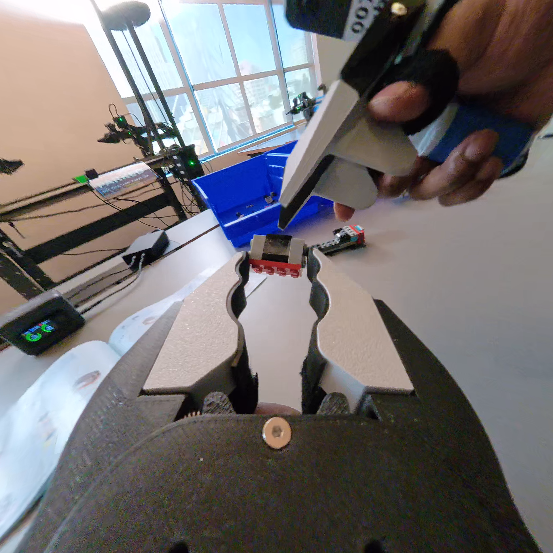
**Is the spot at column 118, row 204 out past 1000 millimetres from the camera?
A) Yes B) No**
A) Yes

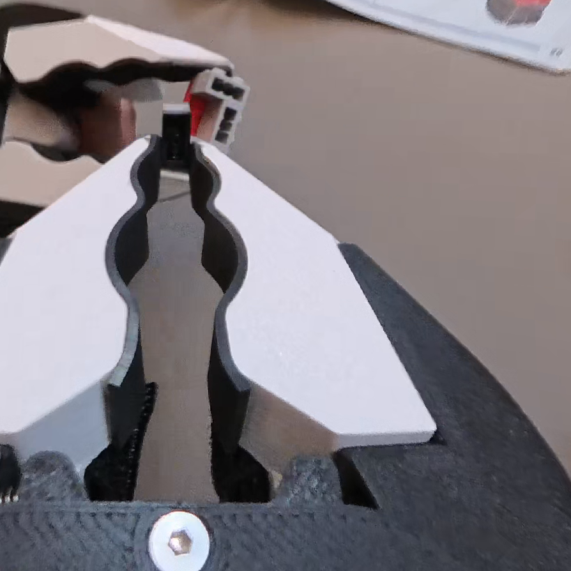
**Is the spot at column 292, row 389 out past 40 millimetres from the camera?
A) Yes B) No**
A) Yes

